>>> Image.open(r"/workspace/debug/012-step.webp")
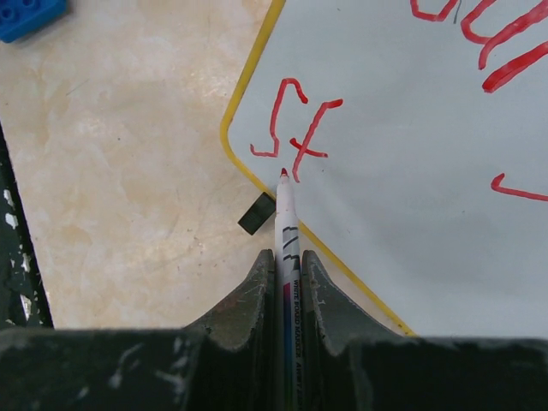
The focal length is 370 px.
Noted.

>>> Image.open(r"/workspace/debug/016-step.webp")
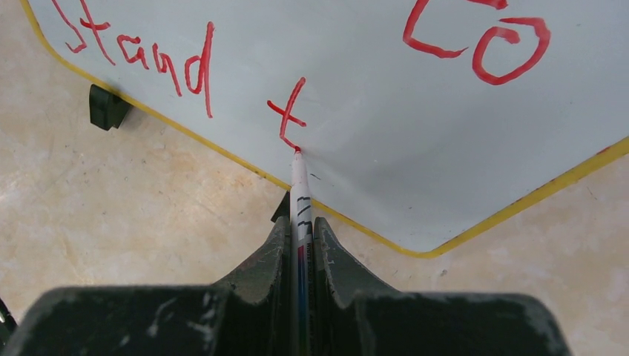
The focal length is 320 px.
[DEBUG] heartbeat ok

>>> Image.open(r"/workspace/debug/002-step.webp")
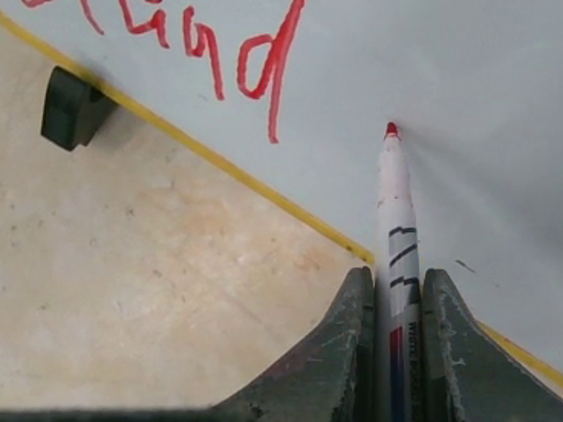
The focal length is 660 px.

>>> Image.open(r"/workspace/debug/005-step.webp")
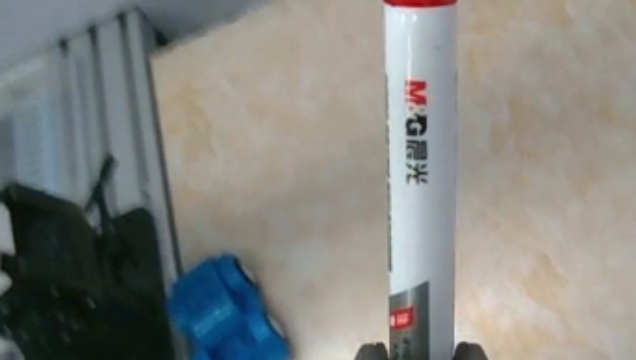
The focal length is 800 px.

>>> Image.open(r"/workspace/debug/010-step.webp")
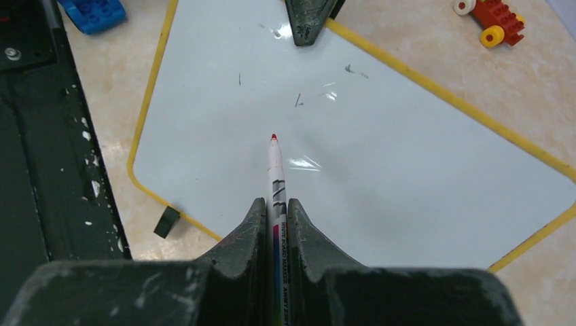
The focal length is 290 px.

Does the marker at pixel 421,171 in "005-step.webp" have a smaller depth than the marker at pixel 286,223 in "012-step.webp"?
yes
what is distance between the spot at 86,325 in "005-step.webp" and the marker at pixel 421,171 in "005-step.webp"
44.2 cm
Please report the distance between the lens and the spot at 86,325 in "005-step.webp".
51.7 cm
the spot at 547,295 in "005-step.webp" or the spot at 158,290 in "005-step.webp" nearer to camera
the spot at 547,295 in "005-step.webp"
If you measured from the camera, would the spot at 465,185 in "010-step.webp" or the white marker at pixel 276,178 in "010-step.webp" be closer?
the white marker at pixel 276,178 in "010-step.webp"
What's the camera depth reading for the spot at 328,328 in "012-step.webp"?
7.3 cm
